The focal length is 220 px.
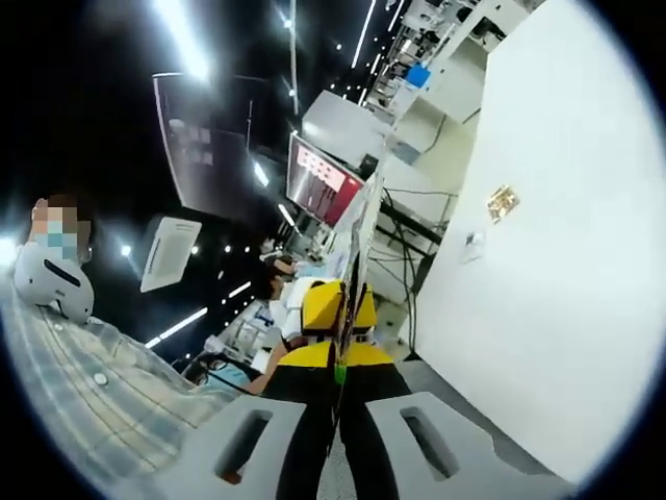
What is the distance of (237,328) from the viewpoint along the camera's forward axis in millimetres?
4780

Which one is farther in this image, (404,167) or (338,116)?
(338,116)

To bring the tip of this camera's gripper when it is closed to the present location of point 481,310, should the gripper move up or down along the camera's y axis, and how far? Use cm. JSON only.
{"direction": "down", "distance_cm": 3.5}

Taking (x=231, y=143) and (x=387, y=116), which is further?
(x=387, y=116)

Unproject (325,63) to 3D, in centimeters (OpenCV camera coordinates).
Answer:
(-20.3, -389.1, 348.2)

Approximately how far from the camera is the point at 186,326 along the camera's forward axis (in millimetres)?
3461

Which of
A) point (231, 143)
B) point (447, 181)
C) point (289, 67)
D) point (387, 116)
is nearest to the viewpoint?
point (231, 143)

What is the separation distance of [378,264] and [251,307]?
423.5 centimetres

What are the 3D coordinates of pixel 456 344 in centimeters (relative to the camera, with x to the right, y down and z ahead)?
(17.7, 14.2, 26.3)

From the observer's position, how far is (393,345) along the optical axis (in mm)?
1606

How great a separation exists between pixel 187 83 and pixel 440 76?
2674mm

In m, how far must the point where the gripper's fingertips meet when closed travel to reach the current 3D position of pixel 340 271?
0.330

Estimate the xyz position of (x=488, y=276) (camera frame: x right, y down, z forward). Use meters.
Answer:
(0.227, 0.045, 0.267)

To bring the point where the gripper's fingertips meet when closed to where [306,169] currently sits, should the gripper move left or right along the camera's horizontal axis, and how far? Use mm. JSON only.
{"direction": "left", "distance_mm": 91}

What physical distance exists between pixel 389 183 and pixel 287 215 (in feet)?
10.561

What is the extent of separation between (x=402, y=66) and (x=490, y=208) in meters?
5.182

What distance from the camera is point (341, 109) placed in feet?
13.688

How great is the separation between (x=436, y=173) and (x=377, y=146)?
199.9 centimetres

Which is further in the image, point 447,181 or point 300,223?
point 300,223

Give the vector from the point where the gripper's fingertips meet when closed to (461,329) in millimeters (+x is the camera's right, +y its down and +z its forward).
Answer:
(175, 67, 141)

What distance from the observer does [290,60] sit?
257.3cm

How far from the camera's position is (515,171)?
0.276 m

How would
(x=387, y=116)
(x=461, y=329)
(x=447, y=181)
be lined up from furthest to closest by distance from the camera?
(x=387, y=116) > (x=447, y=181) > (x=461, y=329)

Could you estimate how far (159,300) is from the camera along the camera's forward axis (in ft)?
8.056

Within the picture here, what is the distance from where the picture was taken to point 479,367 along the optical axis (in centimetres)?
19.9

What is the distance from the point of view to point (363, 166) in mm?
4654

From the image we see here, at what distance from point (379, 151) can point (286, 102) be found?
2145mm
